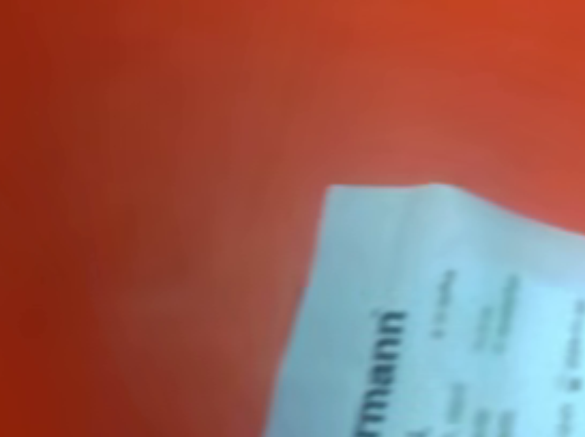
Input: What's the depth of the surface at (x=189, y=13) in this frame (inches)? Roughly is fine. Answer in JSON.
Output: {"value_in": 11}
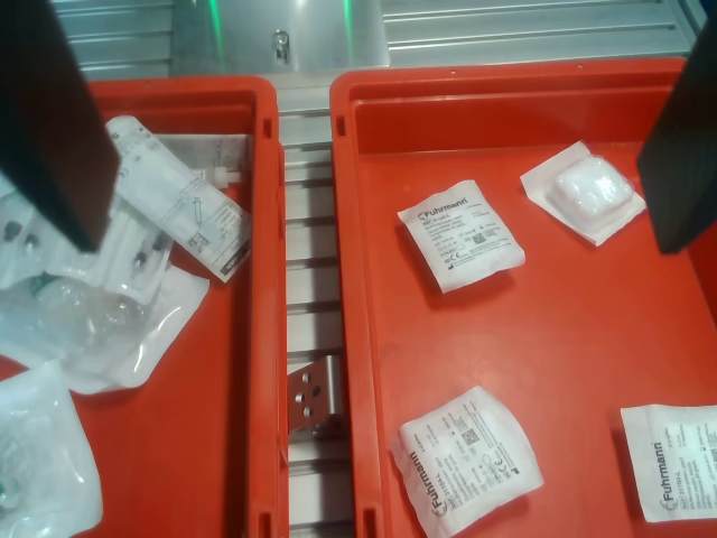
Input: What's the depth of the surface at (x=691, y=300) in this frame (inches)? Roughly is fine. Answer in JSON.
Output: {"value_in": 21}
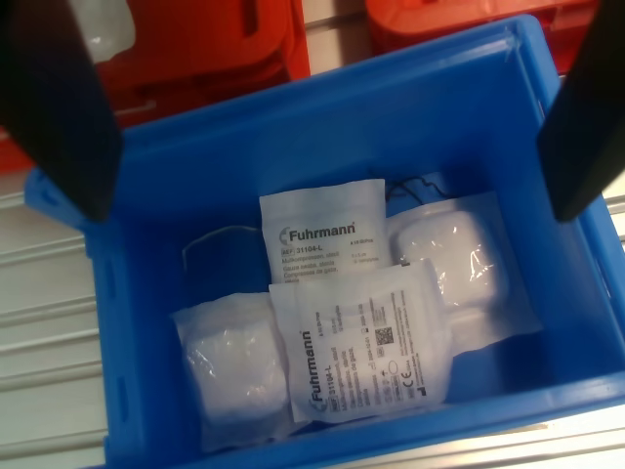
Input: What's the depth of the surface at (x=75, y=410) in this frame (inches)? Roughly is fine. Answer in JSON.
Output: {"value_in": 14}
